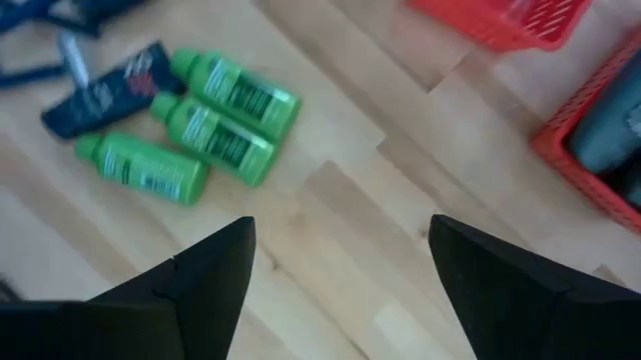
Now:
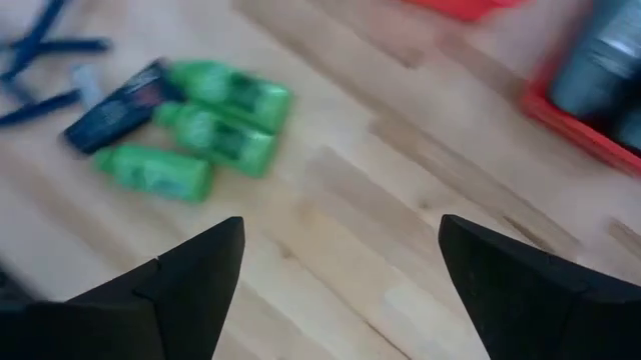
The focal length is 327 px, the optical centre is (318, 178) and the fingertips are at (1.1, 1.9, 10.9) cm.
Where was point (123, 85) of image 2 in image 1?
[117, 67]
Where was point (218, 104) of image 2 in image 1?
[220, 104]
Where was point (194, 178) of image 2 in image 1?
[187, 179]
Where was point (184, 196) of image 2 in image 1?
[174, 198]
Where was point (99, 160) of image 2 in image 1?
[85, 148]
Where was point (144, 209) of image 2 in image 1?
[131, 207]
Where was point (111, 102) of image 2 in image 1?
[102, 85]
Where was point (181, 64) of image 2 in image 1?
[183, 53]
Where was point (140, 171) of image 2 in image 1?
[129, 165]
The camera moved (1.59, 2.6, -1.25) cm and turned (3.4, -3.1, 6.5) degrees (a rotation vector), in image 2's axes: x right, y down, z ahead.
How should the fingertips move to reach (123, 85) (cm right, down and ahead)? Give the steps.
Match in image 1: (117, 67)
Lens distortion: small
With the camera's turn undone = (117, 67) rotated by (-3.4, 3.1, -6.5) degrees = (134, 113)
Disparity in y = 113 − 85 = 28 px
Pixels from centre = 113 − 178 = -65 px
Depth = (focal length × move down − pixels from centre × move ahead) ÷ disparity = (327 × 2.6 − (-65) × (-1.25)) ÷ 28 = (850.2 − 81.25) ÷ 28 = 768.95 ÷ 28 = 27.5 cm
Right of the camera ≈ -16.6 cm
Down from the camera ≈ -8.0 cm
Offset = (right, down, depth) − fingertips = (-16.6, -8.0, 27.5) − (1.1, 1.9, 10.9) = (-17.7, -9.9, 16.6) cm
Between the fingers? no
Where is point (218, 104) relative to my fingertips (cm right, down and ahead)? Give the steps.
Match in image 1: (220, 104)
Lens distortion: small
With the camera's turn undone = (220, 104) rotated by (-3.4, 3.1, -6.5) degrees = (233, 135)
Disparity in y = 135 − 104 = 31 px
Pixels from centre = 135 − 178 = -43 px
Depth = (focal length × move down − pixels from centre × move ahead) ÷ disparity = (327 × 2.6 − (-43) × (-1.25)) ÷ 31 = (850.2 − 53.75) ÷ 31 = 796.45 ÷ 31 = 25.7 cm
Right of the camera = (x − centre x) × depth ÷ focal length = (218 − 318) × 25.7 ÷ 327 = -7.9 cm
Down from the camera = (y − centre y) × depth ÷ focal length = (104 − 178) × 25.7 ÷ 327 = -5.8 cm
Offset = (right, down, depth) − fingertips = (-7.9, -5.8, 25.7) − (1.1, 1.9, 10.9) = (-9.0, -7.7, 14.8) cm
Between the fingers? no
